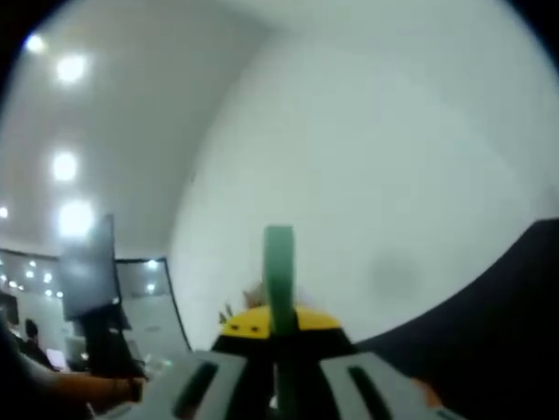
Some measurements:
1. Depth-wise, which is further back, pixel (324,78) or pixel (385,65)?
Options: pixel (324,78) | pixel (385,65)
pixel (324,78)
2. Depth-wise, which is further back, pixel (243,113) or pixel (389,252)?
Options: pixel (243,113) | pixel (389,252)
pixel (243,113)
3. Depth-wise, which is further back, pixel (444,192) or pixel (315,111)?
Options: pixel (444,192) | pixel (315,111)
pixel (315,111)
4. i need the depth for pixel (326,78)
Options: 1.28m | 0.61m
0.61m
5. Length of the straight line joining pixel (444,192) and pixel (324,78)?
Options: 0.59m | 0.95m | 1.53m | 0.37m
0.59m
